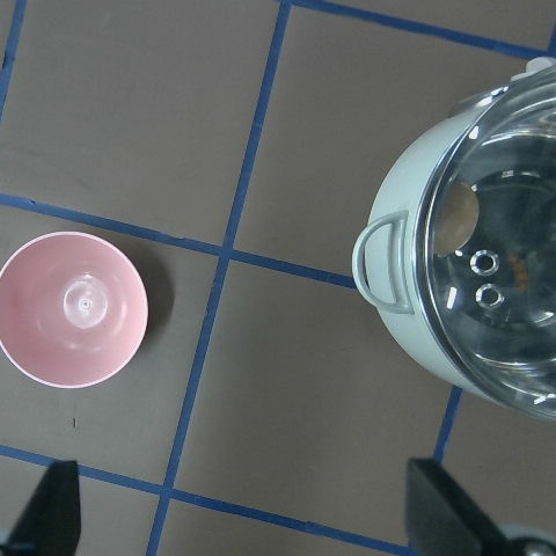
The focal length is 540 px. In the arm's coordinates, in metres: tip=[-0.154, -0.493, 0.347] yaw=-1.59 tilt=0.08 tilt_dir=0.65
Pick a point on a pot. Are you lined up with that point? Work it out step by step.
Pot: pixel (458, 257)
Where the gripper would land: (229, 324)
Error right in the picture ≈ 0.190 m
Error up in the picture ≈ 0.062 m
Picture right, in the arm's axes = (cos(yaw), sin(yaw)) = (cos(-1.59), sin(-1.59)) = (-0.019, -1.000)
Picture up, in the arm's axes = (-sin(yaw), cos(yaw)) = (1.000, -0.019)
Move = error right × picture right + error up × picture up = 0.190 × (-0.019, -1.000) + 0.062 × (1.000, -0.019) = (0.058, -0.191) m
New position = tip + move = (-0.154, -0.493) + (0.058, -0.191) = (-0.096, -0.684) m
Length of the move = √(0.058² + (-0.191)²) = 0.200 m
Lined up (within 0.02 m)? 0.200 ≥ 0.02, so no
